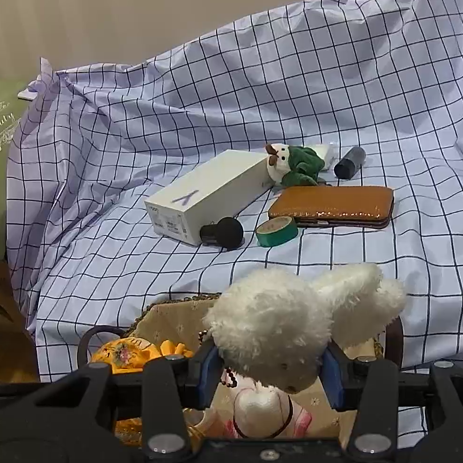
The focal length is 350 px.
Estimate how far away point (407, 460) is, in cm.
5.0
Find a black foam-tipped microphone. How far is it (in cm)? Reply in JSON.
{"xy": [227, 234], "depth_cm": 42.6}
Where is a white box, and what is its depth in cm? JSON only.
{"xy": [227, 183], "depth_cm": 47.0}
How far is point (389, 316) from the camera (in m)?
0.15
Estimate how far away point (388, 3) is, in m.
0.48
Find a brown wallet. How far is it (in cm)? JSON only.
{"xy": [363, 206], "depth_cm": 41.1}
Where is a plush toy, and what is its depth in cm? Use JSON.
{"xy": [274, 321], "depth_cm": 11.9}
